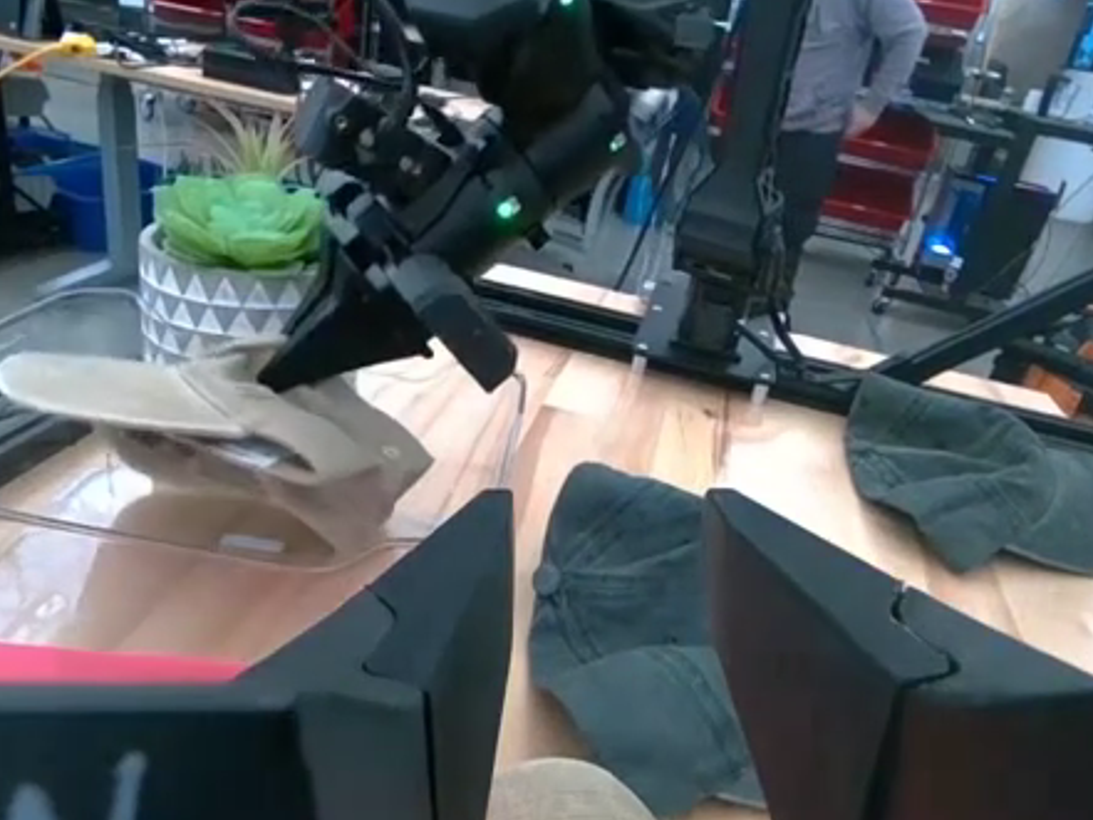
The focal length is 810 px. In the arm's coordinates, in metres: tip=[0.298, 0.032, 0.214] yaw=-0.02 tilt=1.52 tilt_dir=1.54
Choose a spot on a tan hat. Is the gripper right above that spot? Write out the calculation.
Tan hat: at (211, 422)
Where the gripper would land: below the image
Offset right in the image ≈ -0.129 m
Offset up in the image ≈ 0.206 m
Image right, in the arm's axes = (cos(yaw), sin(yaw)) = (cos(-0.02), sin(-0.02)) = (1.000, -0.020)
Image up, in the arm's axes = (-sin(yaw), cos(yaw)) = (0.020, 1.000)
Move = offset right * image right + offset up * image up = -0.129 * (1.000, -0.020) + 0.206 * (0.020, 1.000) = (-0.125, 0.209) m
Target = tip + move = (0.298, 0.032) + (-0.125, 0.209) = (0.173, 0.241) m
Distance to move = sqrt((-0.125)^2 + 0.209^2) = 0.244 m
Lined up (within 0.02 m)? 0.244 >= 0.02, so no
